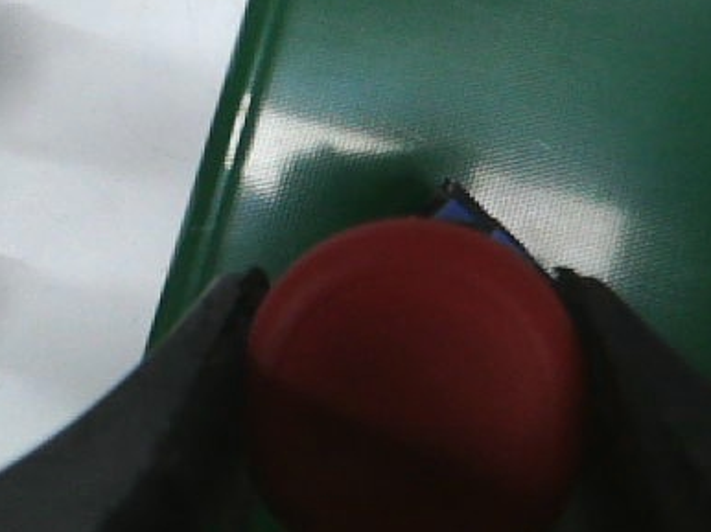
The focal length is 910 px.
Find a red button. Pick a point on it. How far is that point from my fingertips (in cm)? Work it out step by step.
Where the fingertips would meet: pixel (403, 392), depth ≈ 11.6 cm
Red button: pixel (415, 387), depth ≈ 9.4 cm
Ahead = object depth - fingertip depth = 9.4 - 11.6 = -2.2 cm
Right of the fingertips ≈ 0.1 cm
Down from the fingertips ≈ -0.7 cm
Distance = √(ahead² + right² + down²) = √((-2.2)² + 0.1² + (-0.7)²) = 2.3 cm
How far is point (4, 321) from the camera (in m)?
0.252
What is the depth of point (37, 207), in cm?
25.4
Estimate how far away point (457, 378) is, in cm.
9.4
